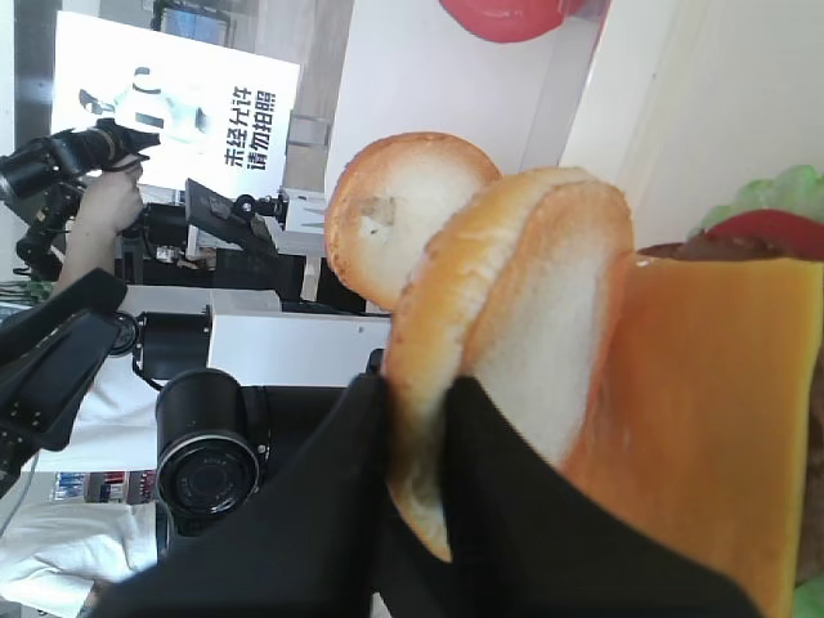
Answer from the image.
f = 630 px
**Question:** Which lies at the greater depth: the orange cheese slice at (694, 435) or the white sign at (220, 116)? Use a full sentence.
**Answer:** Of the orange cheese slice at (694, 435) and the white sign at (220, 116), the one with the larger depth is the white sign.

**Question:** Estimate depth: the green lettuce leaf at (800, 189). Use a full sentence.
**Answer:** The green lettuce leaf at (800, 189) appears at a camera distance of 16.9 cm.

